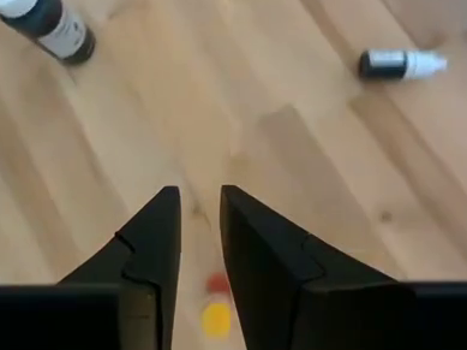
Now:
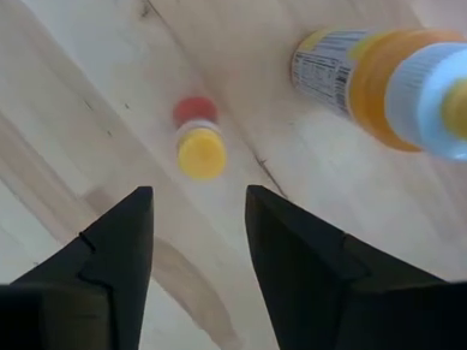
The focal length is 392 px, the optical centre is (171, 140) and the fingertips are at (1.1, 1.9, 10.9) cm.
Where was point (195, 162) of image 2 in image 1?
[211, 322]
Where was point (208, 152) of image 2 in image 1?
[220, 317]
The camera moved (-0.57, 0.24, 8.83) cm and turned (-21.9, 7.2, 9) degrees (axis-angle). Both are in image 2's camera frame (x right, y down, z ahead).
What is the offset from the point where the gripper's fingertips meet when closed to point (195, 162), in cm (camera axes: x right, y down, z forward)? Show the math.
Same point in image 1: (211, 322)
Lens distortion: small
Without the rotation = (211, 322) rotated by (21.9, -7.2, -9) degrees = (174, 157)
Disparity in x = 174 − 195 = -21 px
Pixels from centre = 174 − 171 = 3 px
Depth = (focal length × move right − pixels from centre × move ahead) ÷ disparity = (392 × (-0.57) − 3 × 8.83) ÷ (-21) = (-223.44 − 26.49) ÷ (-21) = -249.93 ÷ (-21) = 11.9 cm
Right of the camera = (x − centre x) × depth ÷ focal length = (195 − 171) × 11.9 ÷ 392 = 0.7 cm
Down from the camera = (y − centre y) × depth ÷ focal length = (162 − 140) × 11.9 ÷ 392 = 0.7 cm
Offset = (right, down, depth) − fingertips = (0.7, 0.7, 11.9) − (1.1, 1.9, 10.9) = (-0.4, -1.2, 1.0) cm
Would the fingertips close on that exact spot? maybe
